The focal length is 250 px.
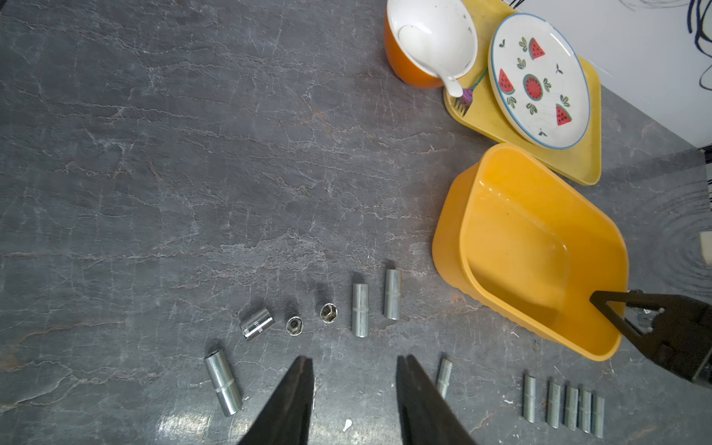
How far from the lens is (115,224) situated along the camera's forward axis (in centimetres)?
20.5

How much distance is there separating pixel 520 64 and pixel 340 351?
18.21 inches

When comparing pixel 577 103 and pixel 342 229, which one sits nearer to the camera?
pixel 342 229

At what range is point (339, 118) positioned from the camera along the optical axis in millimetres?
285

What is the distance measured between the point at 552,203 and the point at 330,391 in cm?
33.9

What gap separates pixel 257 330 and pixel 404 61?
0.29 metres

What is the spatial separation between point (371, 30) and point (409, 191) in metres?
0.20

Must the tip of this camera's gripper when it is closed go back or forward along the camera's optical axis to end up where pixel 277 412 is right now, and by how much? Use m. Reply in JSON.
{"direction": "back", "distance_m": 0.030}

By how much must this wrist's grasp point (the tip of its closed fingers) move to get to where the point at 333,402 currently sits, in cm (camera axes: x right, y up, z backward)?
(-1.9, -10.9, -14.4)

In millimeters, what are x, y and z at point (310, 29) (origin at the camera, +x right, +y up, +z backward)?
(-50, 214, -289)

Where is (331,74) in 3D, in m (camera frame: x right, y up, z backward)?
(-0.026, 0.164, -0.289)

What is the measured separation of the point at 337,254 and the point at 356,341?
0.09m

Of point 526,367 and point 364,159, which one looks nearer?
point 364,159

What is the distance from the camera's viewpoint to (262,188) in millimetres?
247

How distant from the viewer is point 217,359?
0.21 metres

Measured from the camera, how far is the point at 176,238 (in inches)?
8.57

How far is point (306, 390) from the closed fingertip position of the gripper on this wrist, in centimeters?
2.1

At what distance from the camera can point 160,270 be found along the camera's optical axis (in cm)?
21.1

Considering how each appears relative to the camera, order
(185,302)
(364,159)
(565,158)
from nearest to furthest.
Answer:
(185,302)
(364,159)
(565,158)

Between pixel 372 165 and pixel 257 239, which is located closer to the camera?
pixel 257 239

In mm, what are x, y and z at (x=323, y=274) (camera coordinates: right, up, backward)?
(-31, -47, -254)

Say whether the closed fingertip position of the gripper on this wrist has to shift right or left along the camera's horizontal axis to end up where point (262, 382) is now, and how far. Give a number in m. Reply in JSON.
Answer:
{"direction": "left", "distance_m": 0.082}

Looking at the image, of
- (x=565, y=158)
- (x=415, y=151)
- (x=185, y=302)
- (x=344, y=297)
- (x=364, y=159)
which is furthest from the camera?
(x=565, y=158)

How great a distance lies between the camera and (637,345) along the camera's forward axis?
0.847 ft

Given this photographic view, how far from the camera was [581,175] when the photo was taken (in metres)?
0.40

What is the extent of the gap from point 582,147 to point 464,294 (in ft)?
1.10

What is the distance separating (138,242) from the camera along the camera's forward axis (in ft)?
0.68
